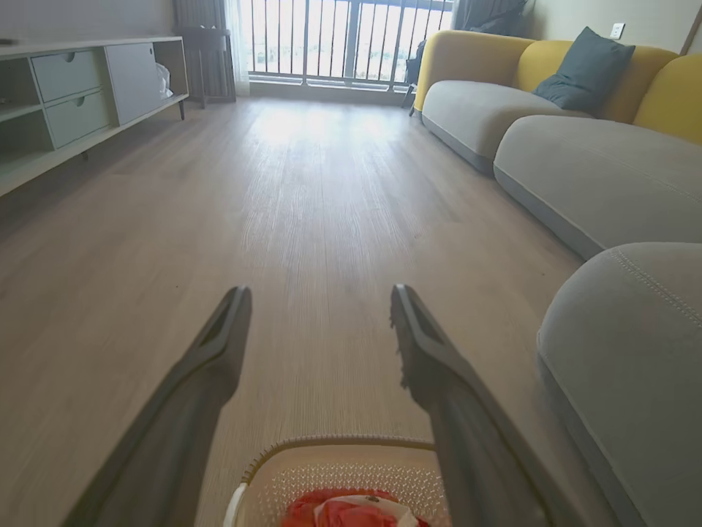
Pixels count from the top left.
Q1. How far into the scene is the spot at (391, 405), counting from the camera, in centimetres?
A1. 67.9 centimetres

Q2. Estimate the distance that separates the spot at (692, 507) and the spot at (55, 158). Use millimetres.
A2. 1616 millimetres

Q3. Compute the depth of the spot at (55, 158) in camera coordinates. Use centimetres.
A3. 107.9 centimetres

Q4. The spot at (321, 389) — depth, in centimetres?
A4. 68.9 centimetres

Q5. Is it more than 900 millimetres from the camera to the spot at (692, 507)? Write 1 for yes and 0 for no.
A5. 0

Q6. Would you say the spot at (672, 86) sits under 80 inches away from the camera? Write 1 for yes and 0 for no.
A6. 1

